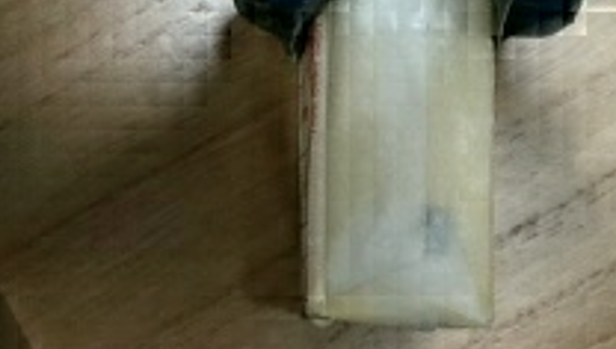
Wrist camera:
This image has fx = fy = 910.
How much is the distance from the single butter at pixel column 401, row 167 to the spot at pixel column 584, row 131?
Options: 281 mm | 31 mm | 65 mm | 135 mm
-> 65 mm
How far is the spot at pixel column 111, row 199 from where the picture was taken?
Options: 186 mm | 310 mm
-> 186 mm
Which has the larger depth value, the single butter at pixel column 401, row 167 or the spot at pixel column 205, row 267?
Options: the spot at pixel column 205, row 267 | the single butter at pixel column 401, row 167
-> the spot at pixel column 205, row 267
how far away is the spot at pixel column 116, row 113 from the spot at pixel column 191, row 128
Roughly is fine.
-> 16 mm
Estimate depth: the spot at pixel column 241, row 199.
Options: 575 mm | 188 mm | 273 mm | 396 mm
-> 188 mm
